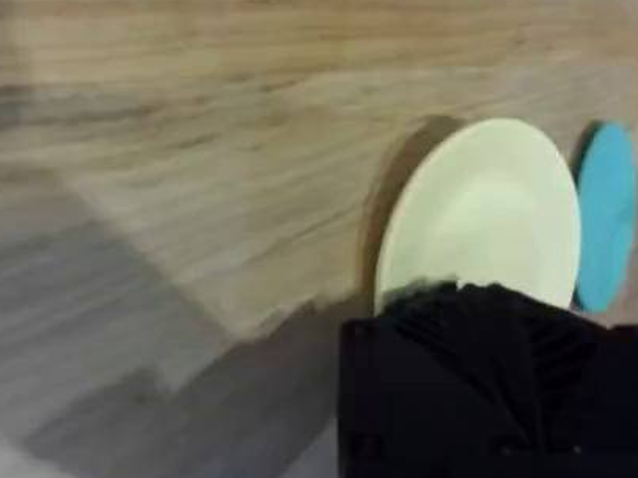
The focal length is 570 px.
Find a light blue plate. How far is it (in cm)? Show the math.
Position in the image: (607, 176)
Edges: (604, 309), (609, 123)
Apparent size = sqrt((609 - 604)^2 + (309 - 123)^2) = 186 px
Real size ≈ 11.5 cm
Distance from the camera = focal length * real size / apparent size = 570 * 11.5 / 186 = 35.2 cm
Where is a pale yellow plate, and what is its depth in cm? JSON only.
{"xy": [484, 222], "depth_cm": 21.2}
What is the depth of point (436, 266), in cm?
20.1
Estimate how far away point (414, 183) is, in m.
0.196
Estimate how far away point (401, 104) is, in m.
0.194
